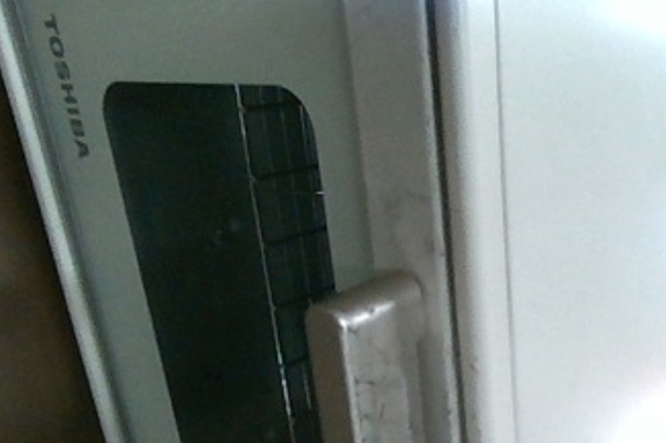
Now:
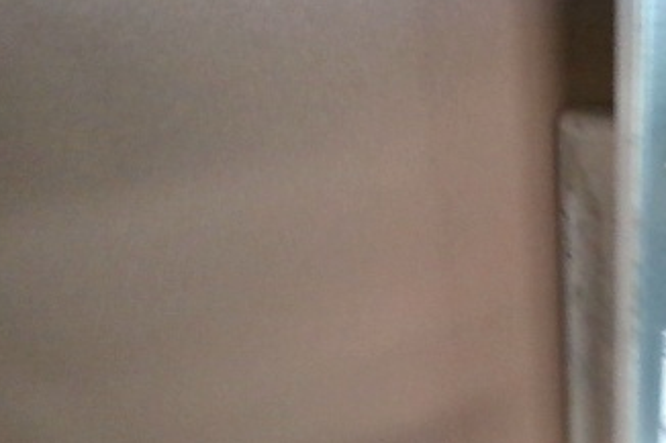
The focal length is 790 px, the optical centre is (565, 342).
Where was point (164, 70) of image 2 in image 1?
out of view
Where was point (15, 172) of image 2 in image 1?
out of view
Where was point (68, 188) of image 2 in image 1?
out of view
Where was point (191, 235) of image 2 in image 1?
out of view
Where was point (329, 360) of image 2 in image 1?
out of view
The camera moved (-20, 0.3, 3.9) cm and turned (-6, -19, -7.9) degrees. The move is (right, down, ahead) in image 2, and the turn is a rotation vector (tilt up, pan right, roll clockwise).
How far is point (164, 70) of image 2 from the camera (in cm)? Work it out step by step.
Match in image 1: out of view, so can't triangulate
Depth by eye ≈ 13.5 cm
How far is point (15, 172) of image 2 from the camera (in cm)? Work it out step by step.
Match in image 1: out of view, so can't triangulate
Depth by eye ≈ 12.6 cm
